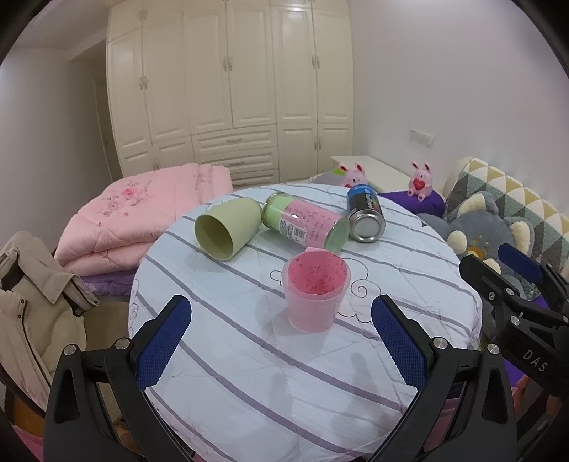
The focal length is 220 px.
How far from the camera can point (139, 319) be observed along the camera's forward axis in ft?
0.737

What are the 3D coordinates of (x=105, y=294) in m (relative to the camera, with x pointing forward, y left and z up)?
(0.816, 0.881, -0.303)

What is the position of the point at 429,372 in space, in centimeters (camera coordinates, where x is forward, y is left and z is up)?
(5.1, -5.2, -4.8)

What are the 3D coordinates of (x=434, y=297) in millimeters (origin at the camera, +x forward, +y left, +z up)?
(232, -209, -85)

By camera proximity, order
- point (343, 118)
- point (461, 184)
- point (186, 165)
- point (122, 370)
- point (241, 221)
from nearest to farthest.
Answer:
point (122, 370) < point (241, 221) < point (461, 184) < point (186, 165) < point (343, 118)

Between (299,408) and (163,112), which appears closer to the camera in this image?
(299,408)

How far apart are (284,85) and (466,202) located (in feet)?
5.670

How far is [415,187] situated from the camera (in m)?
0.797

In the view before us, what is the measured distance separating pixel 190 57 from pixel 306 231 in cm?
200.8

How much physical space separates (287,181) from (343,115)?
89.6cm

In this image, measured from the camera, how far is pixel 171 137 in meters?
1.699

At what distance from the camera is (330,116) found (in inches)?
73.73

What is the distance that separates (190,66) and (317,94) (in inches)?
47.05

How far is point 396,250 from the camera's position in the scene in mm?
323

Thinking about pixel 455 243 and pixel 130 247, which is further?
pixel 130 247

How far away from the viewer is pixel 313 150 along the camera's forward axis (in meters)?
2.044

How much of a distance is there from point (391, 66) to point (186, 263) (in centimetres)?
183.7

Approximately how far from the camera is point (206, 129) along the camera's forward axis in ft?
5.709

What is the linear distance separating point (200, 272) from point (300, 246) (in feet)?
0.523

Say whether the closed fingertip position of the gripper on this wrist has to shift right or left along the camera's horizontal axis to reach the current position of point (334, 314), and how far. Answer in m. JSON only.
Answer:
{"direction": "right", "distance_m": 0.055}

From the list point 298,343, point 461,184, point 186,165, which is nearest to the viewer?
point 298,343

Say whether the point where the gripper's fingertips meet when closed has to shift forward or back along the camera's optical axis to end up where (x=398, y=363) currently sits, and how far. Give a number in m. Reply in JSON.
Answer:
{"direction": "back", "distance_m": 0.058}

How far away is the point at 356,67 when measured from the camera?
1.544 m

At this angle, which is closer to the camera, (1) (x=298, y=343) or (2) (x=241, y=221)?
(1) (x=298, y=343)

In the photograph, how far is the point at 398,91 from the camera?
1.177 metres

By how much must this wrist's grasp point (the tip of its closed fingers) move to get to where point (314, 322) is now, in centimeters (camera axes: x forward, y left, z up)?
(7.3, -3.5, -5.3)

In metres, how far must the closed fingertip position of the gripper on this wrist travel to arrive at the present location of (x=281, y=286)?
0.150
